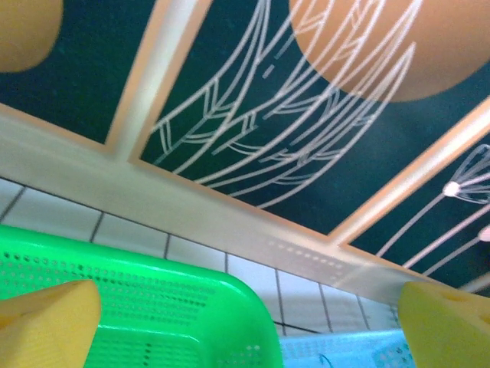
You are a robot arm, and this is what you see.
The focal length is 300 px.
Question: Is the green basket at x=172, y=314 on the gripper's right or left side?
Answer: Left.

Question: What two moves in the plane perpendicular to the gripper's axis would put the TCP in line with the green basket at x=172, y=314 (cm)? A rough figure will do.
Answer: Left by 8 centimeters, down by 21 centimeters.

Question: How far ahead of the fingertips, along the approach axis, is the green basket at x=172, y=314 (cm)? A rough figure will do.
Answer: 17 centimeters.

